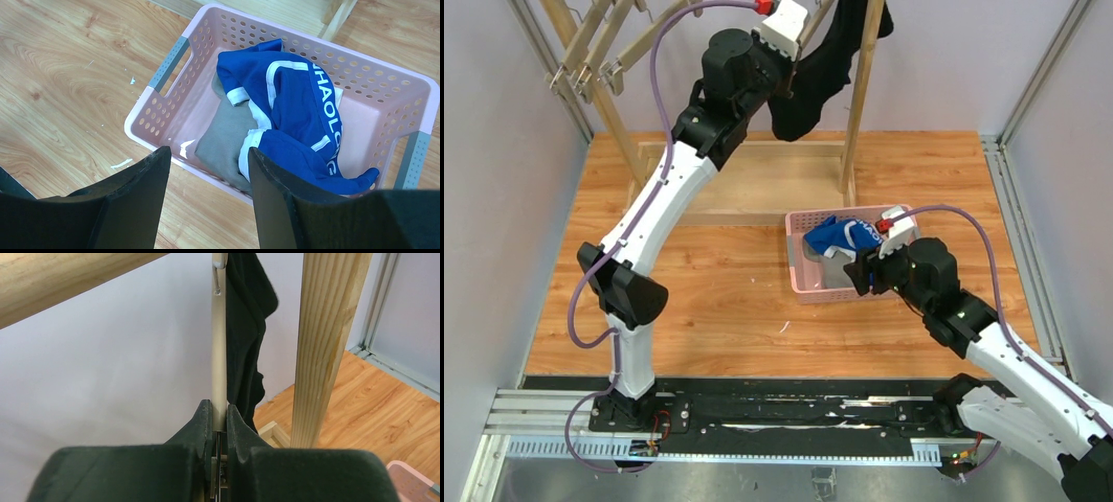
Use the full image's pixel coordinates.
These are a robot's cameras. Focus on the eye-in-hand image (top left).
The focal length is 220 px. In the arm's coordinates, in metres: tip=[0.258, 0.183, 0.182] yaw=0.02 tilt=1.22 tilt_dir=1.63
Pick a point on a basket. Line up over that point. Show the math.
Basket: at (168, 67)
Going straight down, the gripper lands at: (222, 175)
Error right in the picture ≈ -0.063 m
Error up in the picture ≈ 0.126 m
Picture right, in the arm's axes = (cos(yaw), sin(yaw)) = (cos(0.02), sin(0.02)) = (1.000, 0.020)
Picture up, in the arm's axes = (-sin(yaw), cos(yaw)) = (-0.020, 1.000)
Move = error right × picture right + error up × picture up = -0.063 × (1.000, 0.020) + 0.126 × (-0.020, 1.000) = (-0.066, 0.125) m
New position = tip + move = (0.258, 0.183) + (-0.066, 0.125) = (0.192, 0.308) m
Length of the move = √((-0.066)² + 0.125²) = 0.141 m
Lined up already (within 0.02 m)? 0.141 ≥ 0.02, so no
